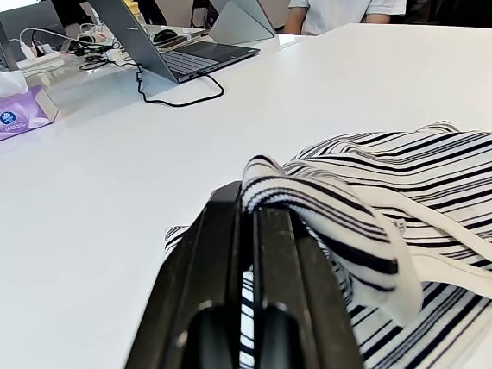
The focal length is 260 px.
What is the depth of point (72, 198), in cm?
33.1
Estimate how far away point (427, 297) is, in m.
0.150
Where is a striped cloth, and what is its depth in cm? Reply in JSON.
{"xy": [443, 188], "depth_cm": 21.0}
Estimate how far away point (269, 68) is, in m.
0.619
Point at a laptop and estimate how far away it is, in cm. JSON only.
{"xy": [196, 62], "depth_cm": 72.4}
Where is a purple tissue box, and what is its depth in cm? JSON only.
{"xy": [9, 116], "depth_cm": 49.7}
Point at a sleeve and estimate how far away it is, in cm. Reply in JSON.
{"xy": [387, 2], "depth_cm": 104.3}
